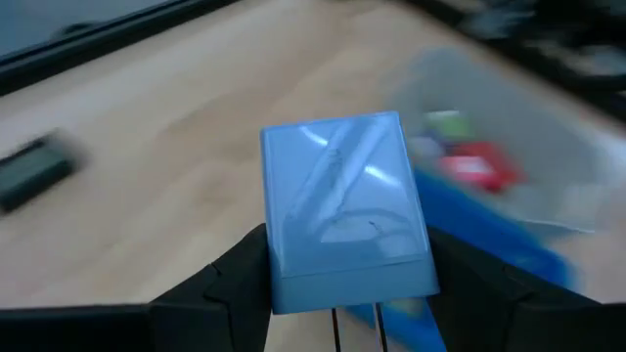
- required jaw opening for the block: 4.4 centimetres.
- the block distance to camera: 9.0 centimetres.
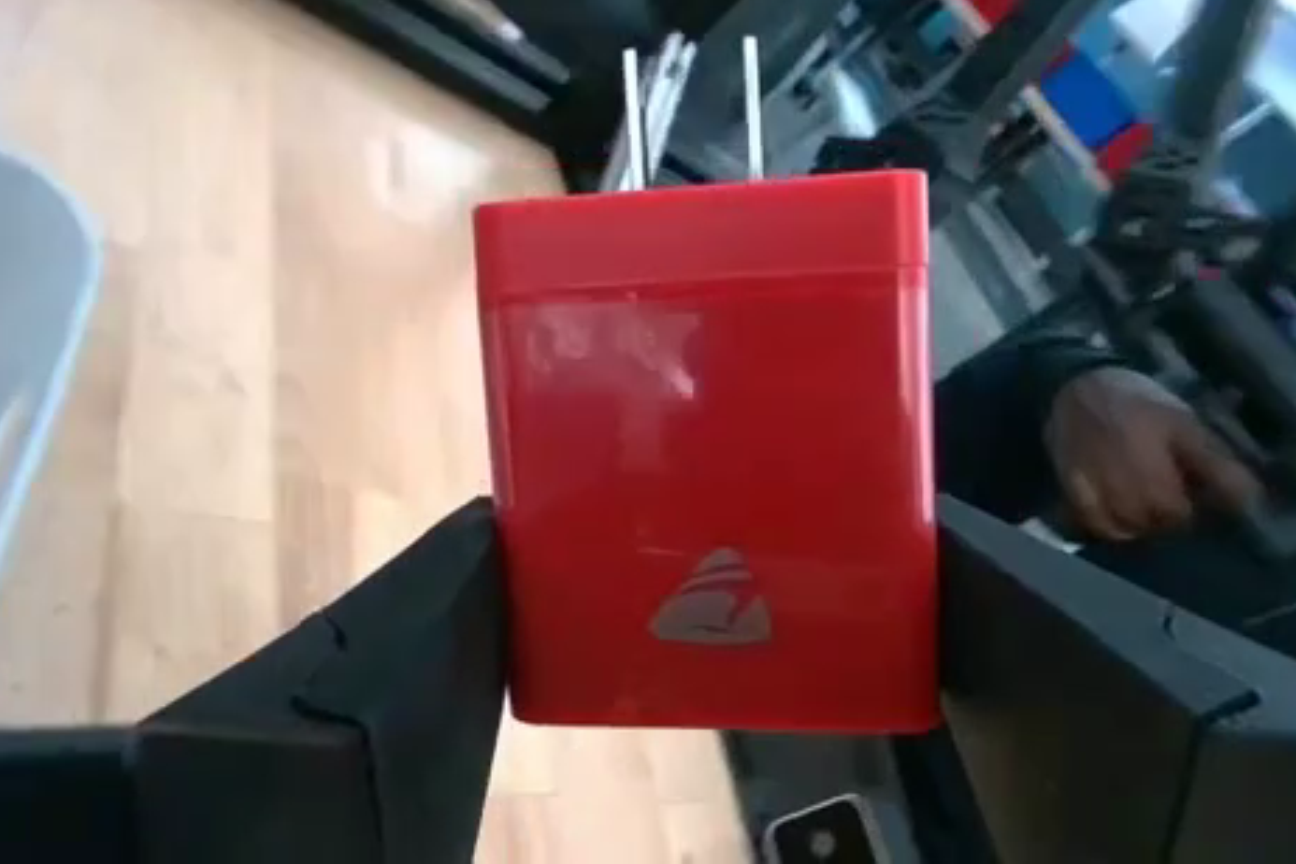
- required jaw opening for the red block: 4.5 centimetres.
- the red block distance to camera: 9.2 centimetres.
